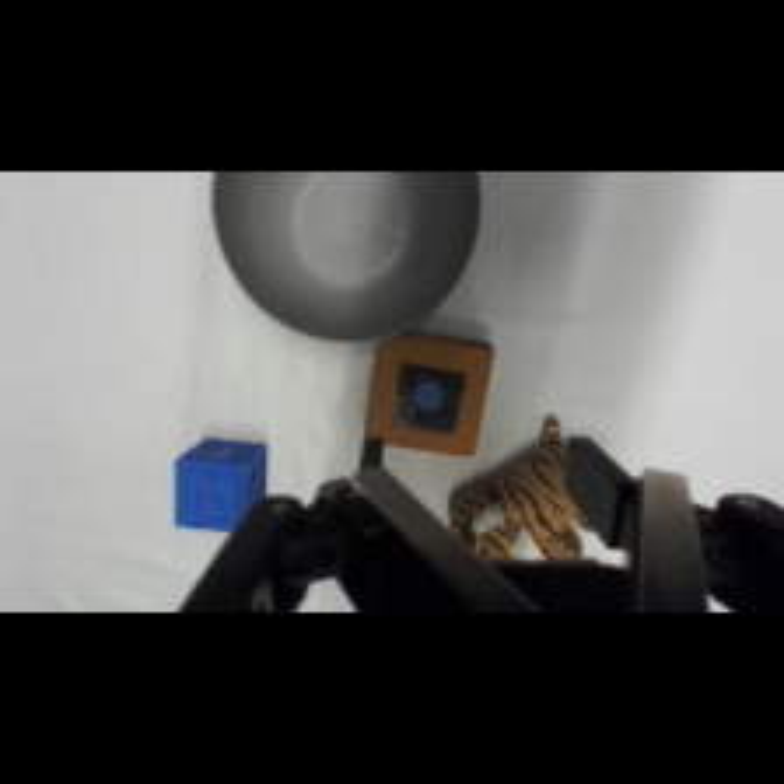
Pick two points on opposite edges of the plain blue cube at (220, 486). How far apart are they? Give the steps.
Physical size ≈ 7.5 cm
Edges: (220, 439), (220, 530)
Size in pixels = 530 - 439 = 91 px
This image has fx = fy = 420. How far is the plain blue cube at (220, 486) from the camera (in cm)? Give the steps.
Depth = focal length · physical size / size in pixels = 420 · 7.5 / 91 = 34.6 cm
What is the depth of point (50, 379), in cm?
36.7
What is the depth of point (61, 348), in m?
0.36
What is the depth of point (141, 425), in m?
0.38
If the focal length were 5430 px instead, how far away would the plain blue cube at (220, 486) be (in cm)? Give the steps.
Depth = focal length · physical size / size in pixels = 5430 · 7.5 / 91 = 447.5 cm
